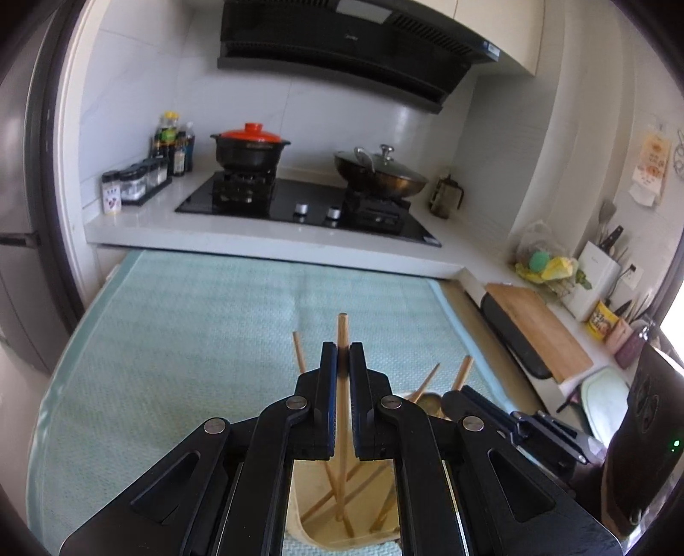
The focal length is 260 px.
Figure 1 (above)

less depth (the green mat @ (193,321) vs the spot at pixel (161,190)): The green mat @ (193,321).
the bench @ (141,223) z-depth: 48.1 centimetres.
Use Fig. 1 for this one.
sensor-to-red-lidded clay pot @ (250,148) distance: 63.2 centimetres.
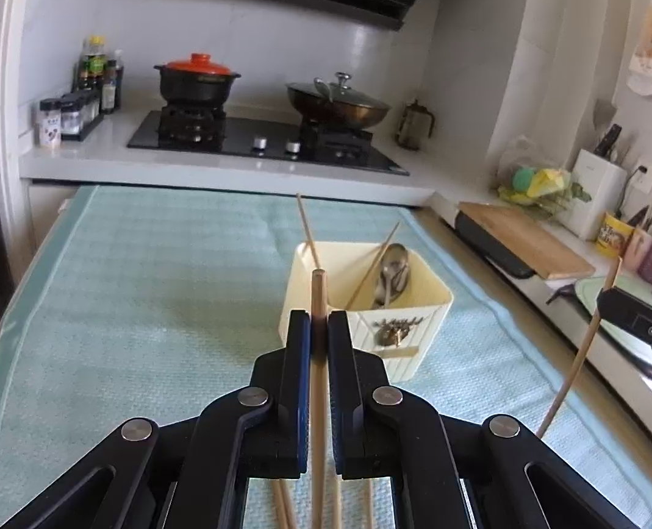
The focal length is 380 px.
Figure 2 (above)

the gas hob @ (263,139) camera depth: 89.7 centimetres.
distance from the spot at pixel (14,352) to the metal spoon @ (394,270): 48.1 centimetres.
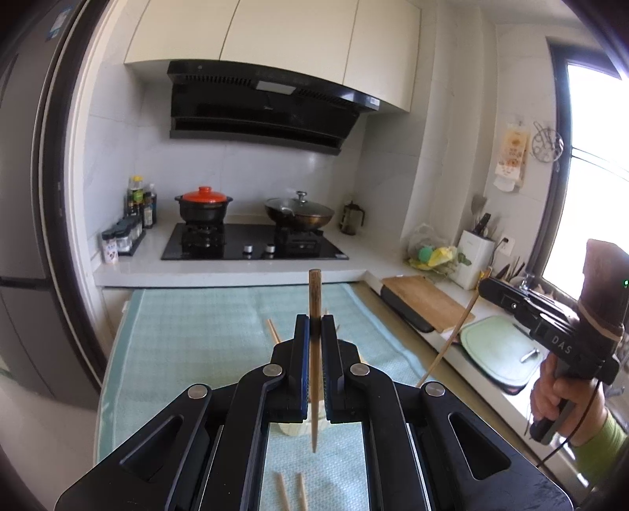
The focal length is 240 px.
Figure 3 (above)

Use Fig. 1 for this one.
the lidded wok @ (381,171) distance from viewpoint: 67.4 centimetres.
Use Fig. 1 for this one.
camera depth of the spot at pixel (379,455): 6.4 centimetres.
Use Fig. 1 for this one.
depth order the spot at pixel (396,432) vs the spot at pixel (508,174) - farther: The spot at pixel (508,174).
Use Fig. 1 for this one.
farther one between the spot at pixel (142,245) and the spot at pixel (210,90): The spot at pixel (210,90).
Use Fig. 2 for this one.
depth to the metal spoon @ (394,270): 48.0 centimetres.
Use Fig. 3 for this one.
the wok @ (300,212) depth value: 96.6 centimetres.
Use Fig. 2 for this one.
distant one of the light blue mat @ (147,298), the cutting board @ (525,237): The cutting board.
